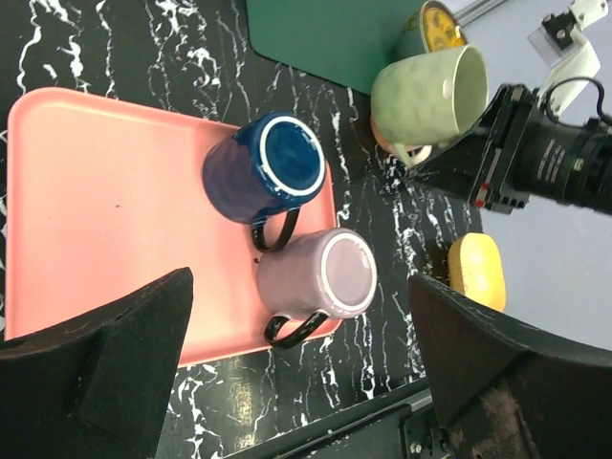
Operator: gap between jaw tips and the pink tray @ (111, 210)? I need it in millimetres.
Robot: 216mm
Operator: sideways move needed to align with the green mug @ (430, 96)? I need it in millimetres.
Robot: Right by 109mm
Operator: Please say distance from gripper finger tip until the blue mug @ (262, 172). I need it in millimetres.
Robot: 163mm
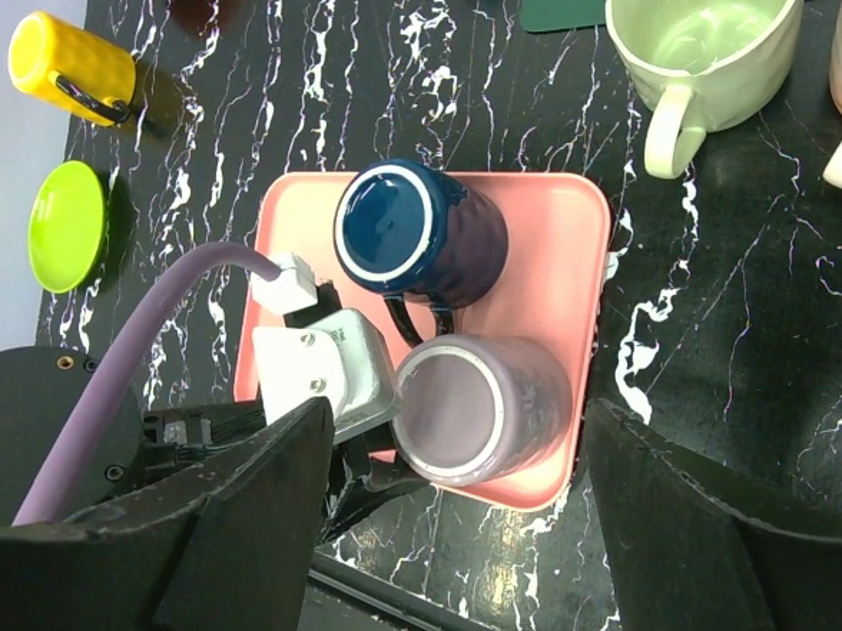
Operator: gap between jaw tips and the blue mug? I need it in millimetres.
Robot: 188mm
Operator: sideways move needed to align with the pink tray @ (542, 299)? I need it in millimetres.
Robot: Right by 54mm
